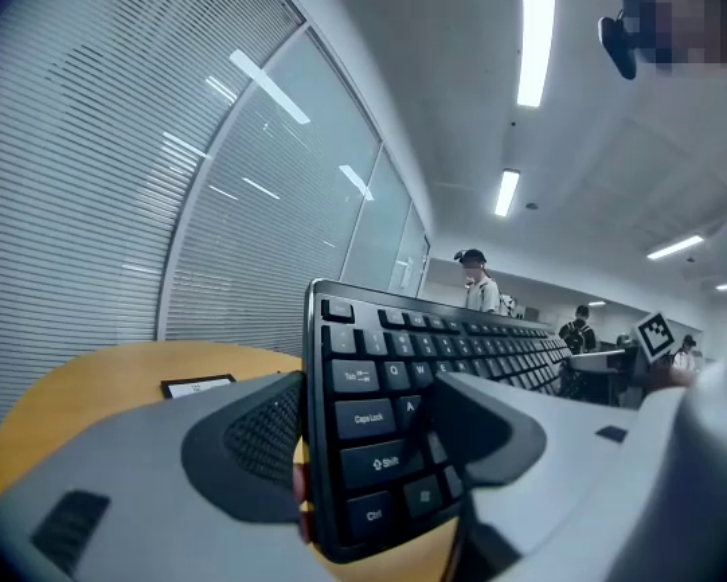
1. Checking: how far is pixel (364, 92) from pixel (385, 438)? Give it in inches. Digits only.
51.5
2. hey which is further back, pixel (378, 90) or pixel (211, 221)
pixel (378, 90)
3. Hey, which is nearer the camera, pixel (364, 92) or pixel (385, 438)?
pixel (385, 438)
4. How far off is pixel (473, 371) from whoever took this picture? Give it in inches. Digits only.
4.2
5. Can you measure pixel (378, 90) to pixel (329, 132)? Give it in inches. Digits only.
22.4
6. Where along the depth axis is pixel (251, 327), counting from the camera? Give it in inches. Digits only.
29.5
